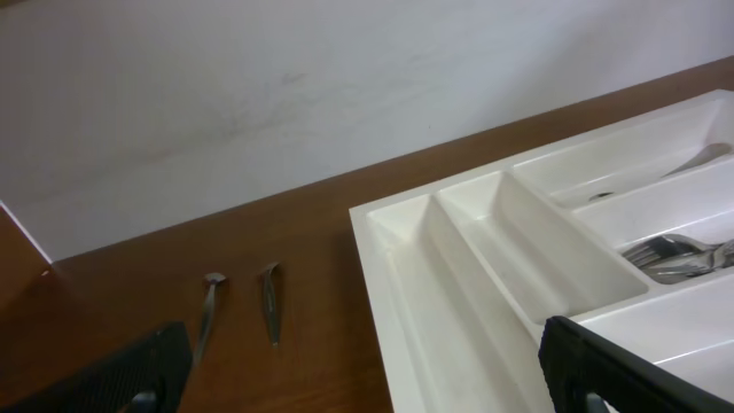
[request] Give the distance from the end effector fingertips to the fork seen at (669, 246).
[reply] 31.5cm
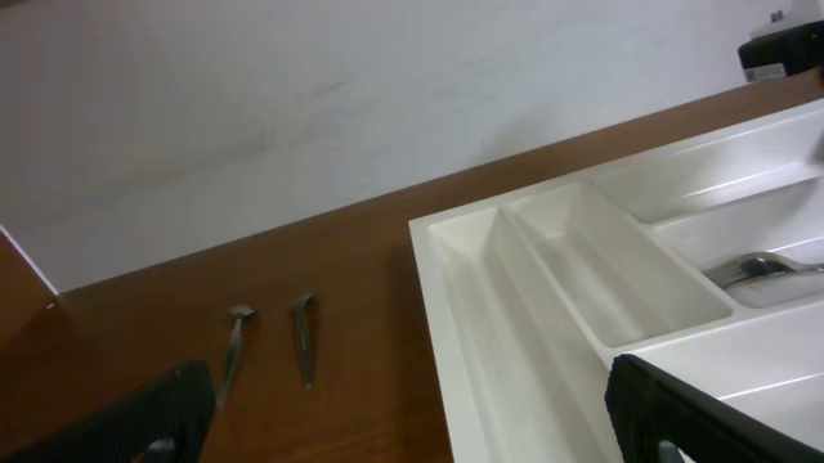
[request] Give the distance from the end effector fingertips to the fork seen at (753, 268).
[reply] 33.5cm
